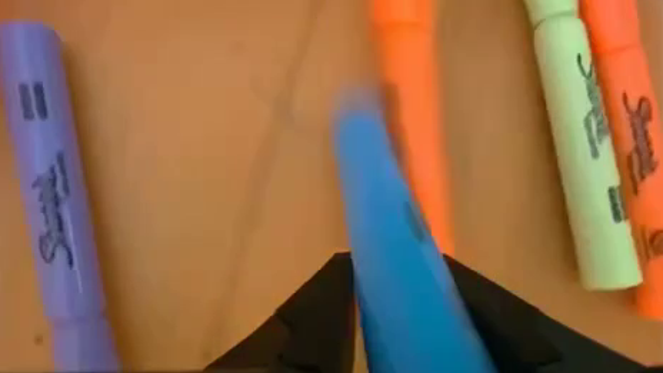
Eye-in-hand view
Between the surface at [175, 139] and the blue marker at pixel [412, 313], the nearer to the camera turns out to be the blue marker at pixel [412, 313].
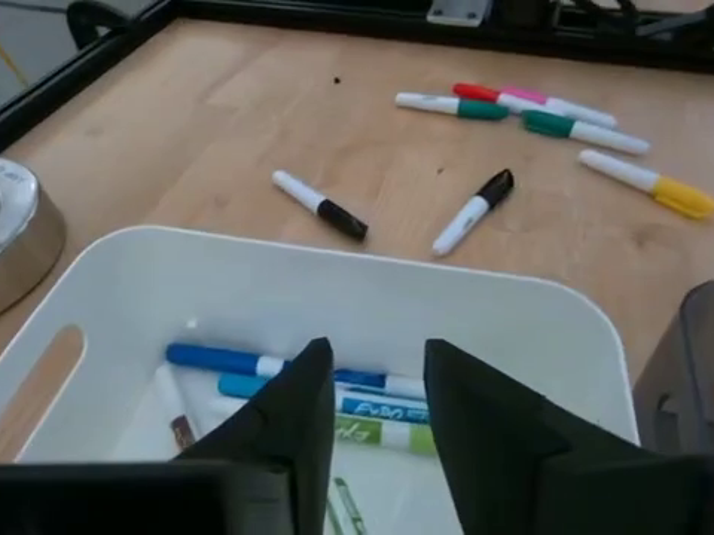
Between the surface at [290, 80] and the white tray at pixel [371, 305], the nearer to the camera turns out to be the white tray at pixel [371, 305].
